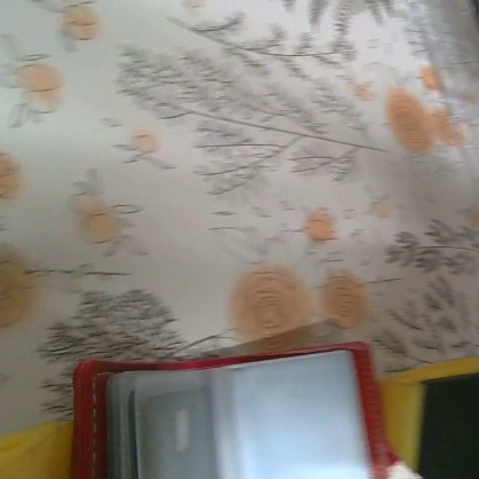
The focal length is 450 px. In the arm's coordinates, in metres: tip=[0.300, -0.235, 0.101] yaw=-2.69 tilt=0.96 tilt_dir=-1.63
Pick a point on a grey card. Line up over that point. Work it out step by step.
Grey card: at (173, 460)
Spot straight below the gripper: (183, 438)
Gap right in the picture ≈ -0.002 m
Gap up in the picture ≈ -0.007 m
Picture right, in the arm's axes = (cos(yaw), sin(yaw)) = (cos(-2.69), sin(-2.69)) = (-0.900, -0.436)
Picture up, in the arm's axes = (-sin(yaw), cos(yaw)) = (0.436, -0.900)
Move = gap right × picture right + gap up × picture up = -0.002 × (-0.900, -0.436) + (-0.007) × (0.436, -0.900) = (-0.001, 0.007) m
Goal = tip + move = (0.300, -0.235) + (-0.001, 0.007) = (0.299, -0.228) m
Distance to move = √((-0.001)² + 0.007²) = 0.007 m
Lined up to begin with (within 0.02 m)? 0.007 < 0.02, so yes
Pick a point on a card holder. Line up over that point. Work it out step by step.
Card holder: at (373, 414)
Spot straight below the gripper: (183, 438)
Gap right in the picture ≈ 0.080 m
Gap up in the picture ≈ 0.009 m
Picture right, in the arm's axes = (cos(yaw), sin(yaw)) = (cos(-2.69), sin(-2.69)) = (-0.900, -0.436)
Picture up, in the arm's axes = (-sin(yaw), cos(yaw)) = (0.436, -0.900)
Move = gap right × picture right + gap up × picture up = 0.080 × (-0.900, -0.436) + 0.009 × (0.436, -0.900) = (-0.068, -0.043) m
Goal = tip + move = (0.300, -0.235) + (-0.068, -0.043) = (0.232, -0.278) m
Distance to move = √((-0.068)² + (-0.043)²) = 0.080 m
Lined up to begin with (within 0.02 m)? 0.080 ≥ 0.02, so no
